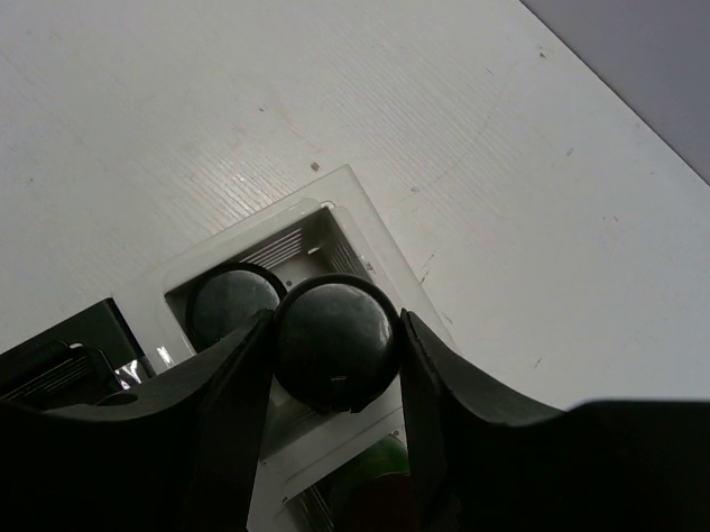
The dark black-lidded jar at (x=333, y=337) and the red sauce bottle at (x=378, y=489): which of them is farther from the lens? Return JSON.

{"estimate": "red sauce bottle"}

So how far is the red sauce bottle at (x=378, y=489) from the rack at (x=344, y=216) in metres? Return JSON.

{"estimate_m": 0.115}

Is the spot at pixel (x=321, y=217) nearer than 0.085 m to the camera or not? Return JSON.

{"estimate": false}

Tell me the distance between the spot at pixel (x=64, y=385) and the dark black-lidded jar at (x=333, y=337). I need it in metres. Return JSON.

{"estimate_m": 0.116}

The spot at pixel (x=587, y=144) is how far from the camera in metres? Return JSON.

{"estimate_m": 0.347}

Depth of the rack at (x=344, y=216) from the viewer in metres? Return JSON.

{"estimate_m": 0.181}

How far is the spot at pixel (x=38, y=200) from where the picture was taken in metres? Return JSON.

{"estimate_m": 0.289}

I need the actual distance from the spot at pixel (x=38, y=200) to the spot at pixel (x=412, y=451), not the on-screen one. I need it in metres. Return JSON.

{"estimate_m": 0.299}

